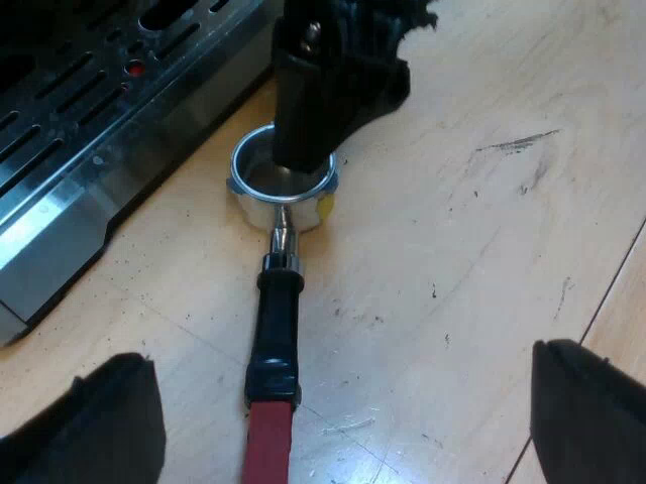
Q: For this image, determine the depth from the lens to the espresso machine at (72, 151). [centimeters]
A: 31.2
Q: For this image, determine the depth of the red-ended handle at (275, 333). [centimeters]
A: 30.8
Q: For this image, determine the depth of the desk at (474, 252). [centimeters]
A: 36.6
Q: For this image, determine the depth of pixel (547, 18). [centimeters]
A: 47.1
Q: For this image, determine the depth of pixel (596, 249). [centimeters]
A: 37.3
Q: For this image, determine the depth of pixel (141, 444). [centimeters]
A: 10.8
